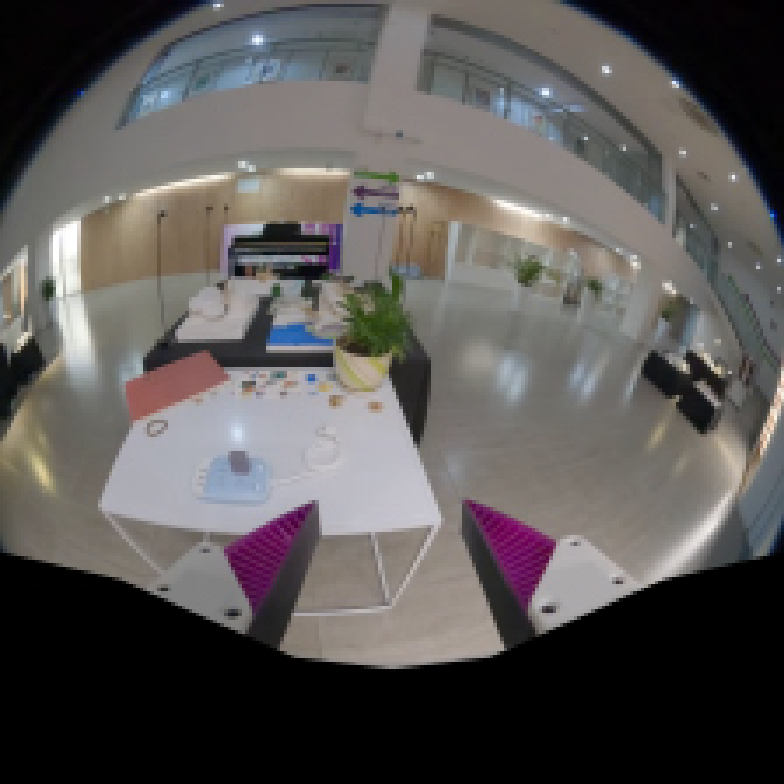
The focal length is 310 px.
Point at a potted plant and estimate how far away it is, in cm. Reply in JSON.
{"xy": [376, 334], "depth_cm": 83.4}
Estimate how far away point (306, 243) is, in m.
3.635
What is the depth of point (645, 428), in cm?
262.0
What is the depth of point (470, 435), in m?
2.179
